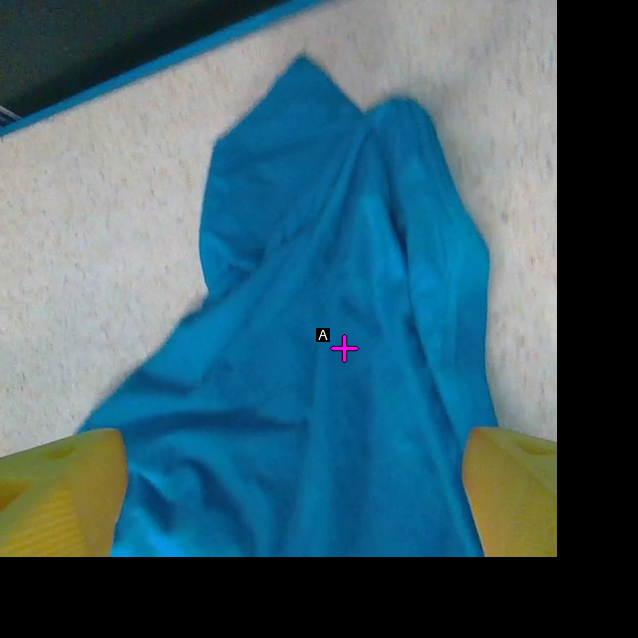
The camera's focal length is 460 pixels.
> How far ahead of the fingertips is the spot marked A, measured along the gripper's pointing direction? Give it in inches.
7
